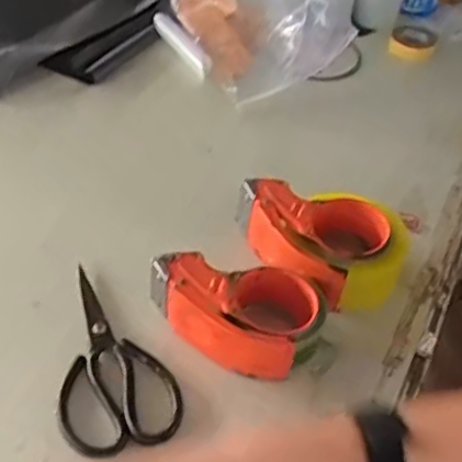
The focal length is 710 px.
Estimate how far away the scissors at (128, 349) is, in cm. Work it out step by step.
Edge pixels: (79, 265), (168, 439)
Physical size across the line of sight ≈ 18.0 cm
Apparent size = √((168 - 79)² + (439 - 265)²) = 195 px
Depth = focal length · physical size / apparent size = 710 · 18.0 / 195 = 65.5 cm
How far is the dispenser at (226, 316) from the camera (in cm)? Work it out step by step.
Edge pixels: (150, 284), (325, 319)
Physical size across the line of sight ≈ 16.6 cm
Apparent size = √((325 - 150)² + (319 - 284)²) = 178 px
Depth = focal length · physical size / apparent size = 710 · 16.6 / 178 = 66.2 cm
